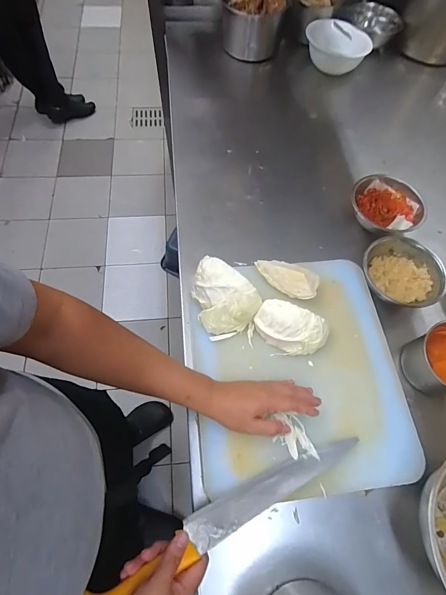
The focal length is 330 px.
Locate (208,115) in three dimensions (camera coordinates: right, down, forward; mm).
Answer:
(-54, -678, 1210)

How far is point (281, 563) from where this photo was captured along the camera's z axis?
1.554 feet

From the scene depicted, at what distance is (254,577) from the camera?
467mm

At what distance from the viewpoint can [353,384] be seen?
0.557 m

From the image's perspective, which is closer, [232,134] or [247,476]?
[247,476]

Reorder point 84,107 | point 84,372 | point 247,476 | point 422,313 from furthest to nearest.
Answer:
point 84,107 → point 422,313 → point 247,476 → point 84,372

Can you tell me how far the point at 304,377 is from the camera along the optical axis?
0.554 metres

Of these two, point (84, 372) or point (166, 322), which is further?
point (166, 322)

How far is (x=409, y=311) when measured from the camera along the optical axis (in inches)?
25.97

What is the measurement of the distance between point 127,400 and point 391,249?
1.105m

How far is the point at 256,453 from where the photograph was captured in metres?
0.506

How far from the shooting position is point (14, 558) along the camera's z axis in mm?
224

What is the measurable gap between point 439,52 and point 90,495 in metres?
1.466

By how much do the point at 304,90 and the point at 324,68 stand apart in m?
0.080

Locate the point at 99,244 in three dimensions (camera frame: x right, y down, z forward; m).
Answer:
(-0.687, -0.294, 1.804)

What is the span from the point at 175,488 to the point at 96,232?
1.340 m

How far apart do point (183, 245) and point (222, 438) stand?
0.401m

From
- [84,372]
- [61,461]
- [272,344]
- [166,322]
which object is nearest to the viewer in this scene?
[61,461]

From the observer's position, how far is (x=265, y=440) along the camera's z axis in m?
0.511

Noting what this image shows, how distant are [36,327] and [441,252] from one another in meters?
0.803

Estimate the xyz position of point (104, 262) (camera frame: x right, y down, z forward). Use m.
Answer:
(-0.628, -0.187, 1.729)

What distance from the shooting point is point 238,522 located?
1.436 ft
